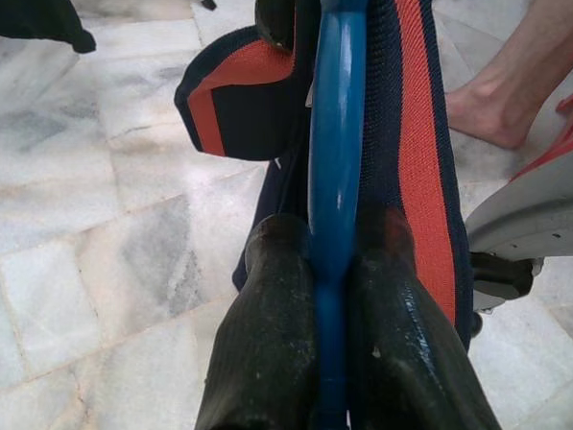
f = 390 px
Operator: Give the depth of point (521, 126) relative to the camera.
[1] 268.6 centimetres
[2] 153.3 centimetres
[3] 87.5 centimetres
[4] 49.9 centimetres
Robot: 3
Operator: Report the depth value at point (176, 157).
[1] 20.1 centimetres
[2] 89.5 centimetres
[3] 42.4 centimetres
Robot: 2
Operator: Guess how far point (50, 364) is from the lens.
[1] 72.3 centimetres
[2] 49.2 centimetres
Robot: 1
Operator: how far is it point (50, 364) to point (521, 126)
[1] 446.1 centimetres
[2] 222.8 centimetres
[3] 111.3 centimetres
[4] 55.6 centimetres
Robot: 3
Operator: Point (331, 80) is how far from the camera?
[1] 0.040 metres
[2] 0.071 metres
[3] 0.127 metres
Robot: 2
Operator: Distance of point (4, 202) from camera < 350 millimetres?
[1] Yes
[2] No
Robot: 2
